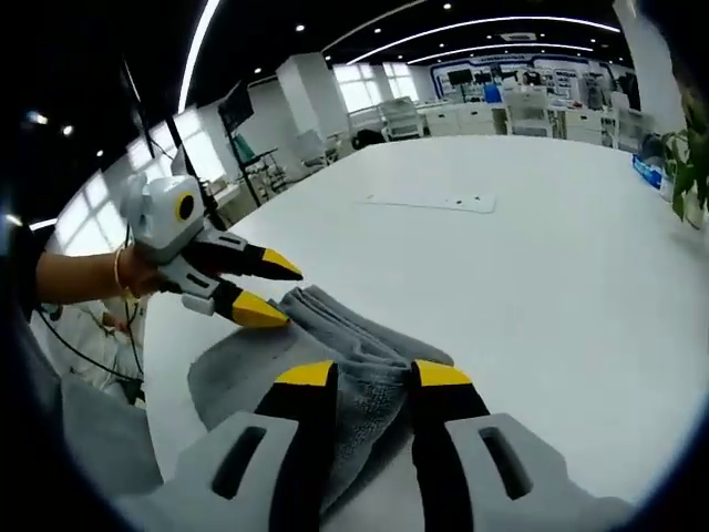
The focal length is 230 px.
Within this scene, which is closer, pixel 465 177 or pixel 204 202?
pixel 465 177

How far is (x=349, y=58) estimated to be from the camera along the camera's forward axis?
4.215 m

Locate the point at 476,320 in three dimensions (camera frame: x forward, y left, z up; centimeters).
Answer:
(18.8, -9.9, -5.5)

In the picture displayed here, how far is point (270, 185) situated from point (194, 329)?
2444 millimetres

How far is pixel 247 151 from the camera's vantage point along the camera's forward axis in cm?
158.1

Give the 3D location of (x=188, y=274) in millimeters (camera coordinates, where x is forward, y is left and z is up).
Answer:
(170, 162, -14)

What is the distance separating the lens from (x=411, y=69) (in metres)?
5.548

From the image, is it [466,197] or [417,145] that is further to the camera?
[417,145]

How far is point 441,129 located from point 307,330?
2.755 metres

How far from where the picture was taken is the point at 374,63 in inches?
196.29

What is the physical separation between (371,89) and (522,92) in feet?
15.631

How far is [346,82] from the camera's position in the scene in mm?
4575

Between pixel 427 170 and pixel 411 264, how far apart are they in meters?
0.359

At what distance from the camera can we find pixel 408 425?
0.444ft

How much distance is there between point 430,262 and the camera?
27.1 cm

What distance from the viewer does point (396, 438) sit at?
0.127 m

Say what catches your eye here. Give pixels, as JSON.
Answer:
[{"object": "towel", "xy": [244, 366]}]

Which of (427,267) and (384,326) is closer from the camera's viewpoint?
(384,326)
